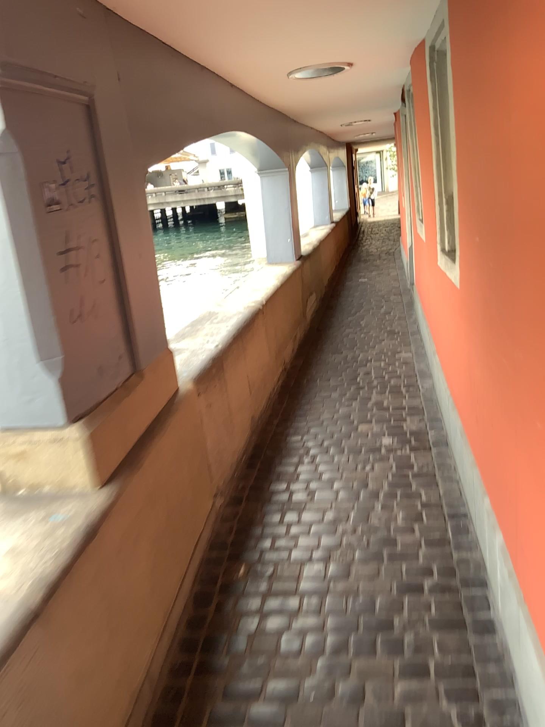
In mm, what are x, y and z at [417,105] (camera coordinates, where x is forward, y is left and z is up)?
(3484, -841, 1442)

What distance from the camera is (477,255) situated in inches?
70.3

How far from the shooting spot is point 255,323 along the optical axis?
3893mm

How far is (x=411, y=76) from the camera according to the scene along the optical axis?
342 centimetres

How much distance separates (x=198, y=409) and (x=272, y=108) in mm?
2903

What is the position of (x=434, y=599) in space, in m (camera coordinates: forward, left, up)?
(2.11, -0.57, -0.85)

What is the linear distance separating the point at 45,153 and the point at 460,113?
4.39 ft

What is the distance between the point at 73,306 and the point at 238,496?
152cm

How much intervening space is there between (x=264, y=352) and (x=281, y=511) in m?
1.46

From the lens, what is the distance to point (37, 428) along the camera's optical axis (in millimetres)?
1703

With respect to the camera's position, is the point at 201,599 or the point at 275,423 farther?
the point at 275,423

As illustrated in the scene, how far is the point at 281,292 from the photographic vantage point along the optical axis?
185 inches

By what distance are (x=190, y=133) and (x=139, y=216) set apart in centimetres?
87

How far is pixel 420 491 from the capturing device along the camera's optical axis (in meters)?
2.80

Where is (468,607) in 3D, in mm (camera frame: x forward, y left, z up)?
(2053, -669, -856)

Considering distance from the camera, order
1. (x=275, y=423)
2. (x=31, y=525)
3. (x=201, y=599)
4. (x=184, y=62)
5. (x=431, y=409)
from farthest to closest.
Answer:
(x=275, y=423)
(x=431, y=409)
(x=184, y=62)
(x=201, y=599)
(x=31, y=525)

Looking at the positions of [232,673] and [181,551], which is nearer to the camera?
[232,673]

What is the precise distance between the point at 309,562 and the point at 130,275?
1300 millimetres

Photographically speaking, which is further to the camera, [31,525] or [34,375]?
[34,375]

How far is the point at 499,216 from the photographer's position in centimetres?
156

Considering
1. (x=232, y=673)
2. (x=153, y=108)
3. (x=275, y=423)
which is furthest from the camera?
(x=275, y=423)

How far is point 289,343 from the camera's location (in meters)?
4.77

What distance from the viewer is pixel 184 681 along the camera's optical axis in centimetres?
189
